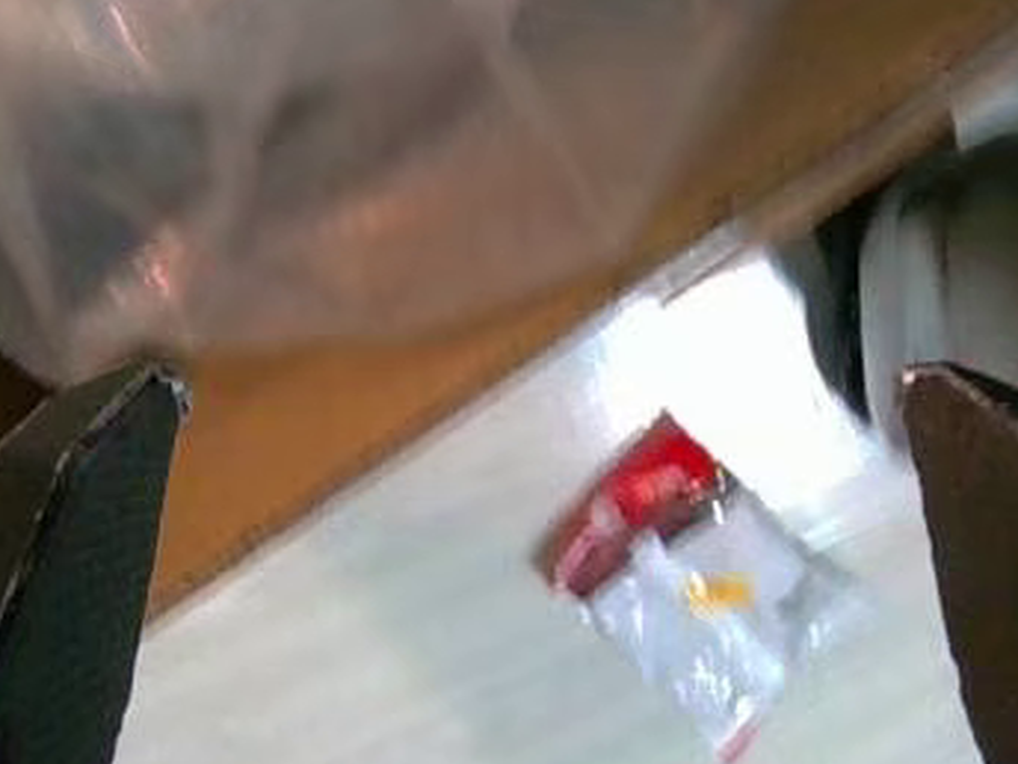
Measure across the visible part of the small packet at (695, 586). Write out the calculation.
True size ≈ 11.3 cm
Edge pixels: (631, 658), (766, 509)
Apparent size = √((766 − 631)² + (658 − 509)²) = 201 px
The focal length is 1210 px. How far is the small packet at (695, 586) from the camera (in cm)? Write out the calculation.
Distance from the camera = focal length × true size ÷ apparent size = 1210 × 11.3 ÷ 201 = 68.0 cm
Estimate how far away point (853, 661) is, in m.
0.68
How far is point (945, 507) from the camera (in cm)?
10.6
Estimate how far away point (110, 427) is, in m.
0.09
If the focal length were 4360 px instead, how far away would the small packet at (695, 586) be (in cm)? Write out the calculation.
Distance from the camera = focal length × true size ÷ apparent size = 4360 × 11.3 ÷ 201 = 245.1 cm
